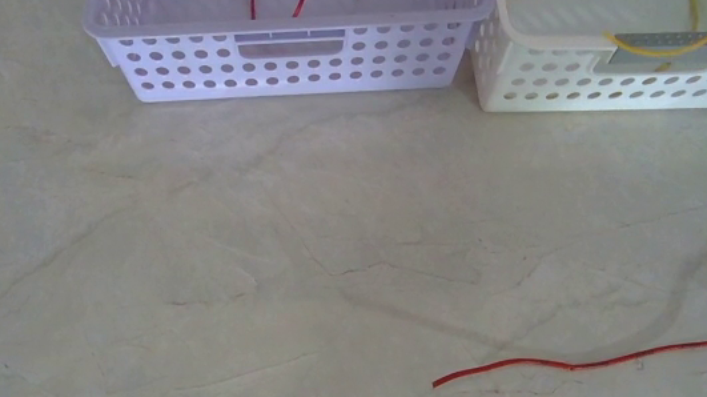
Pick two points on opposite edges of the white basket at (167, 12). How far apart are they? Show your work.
Real size ≈ 24.7 cm
Opposite edges: (87, 9), (490, 9)
Size in pixels = 490 - 87 = 403 px
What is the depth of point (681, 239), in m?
0.341
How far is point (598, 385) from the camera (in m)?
0.306
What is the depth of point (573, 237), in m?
0.343
